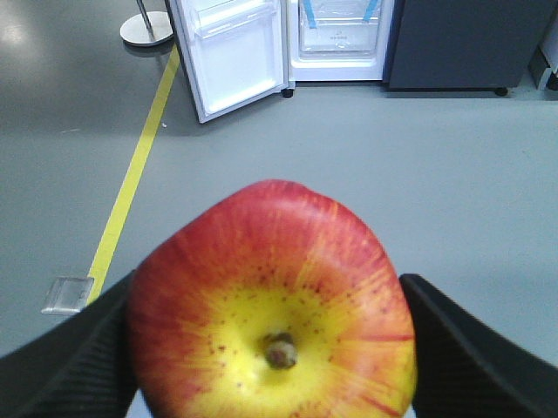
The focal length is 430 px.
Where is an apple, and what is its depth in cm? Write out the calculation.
Pixel: (268, 313)
Edge pixels: (129, 298), (404, 298)
Size in the image = 404 - 129 = 275 px
Physical size ≈ 6.4 cm
Distance = focal length × physical size / size in the image = 430 × 6.4 / 275 = 10.0 cm
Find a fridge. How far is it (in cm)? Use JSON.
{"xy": [247, 50], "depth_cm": 146.1}
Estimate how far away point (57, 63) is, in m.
1.962
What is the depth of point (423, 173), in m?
1.431
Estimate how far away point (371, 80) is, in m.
1.724
